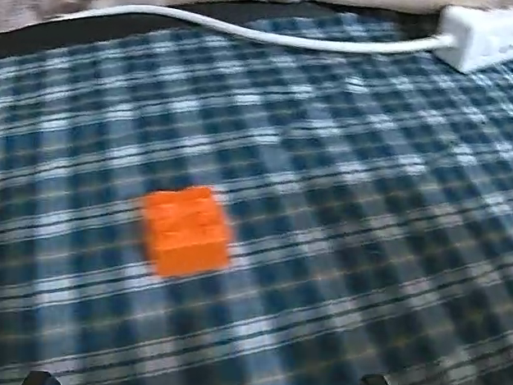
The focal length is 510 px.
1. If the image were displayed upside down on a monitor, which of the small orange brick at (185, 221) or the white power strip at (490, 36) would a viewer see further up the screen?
the small orange brick
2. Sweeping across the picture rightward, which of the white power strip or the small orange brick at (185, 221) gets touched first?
the small orange brick
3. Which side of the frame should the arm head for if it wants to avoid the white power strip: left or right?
left
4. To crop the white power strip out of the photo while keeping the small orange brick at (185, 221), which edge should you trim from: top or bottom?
top
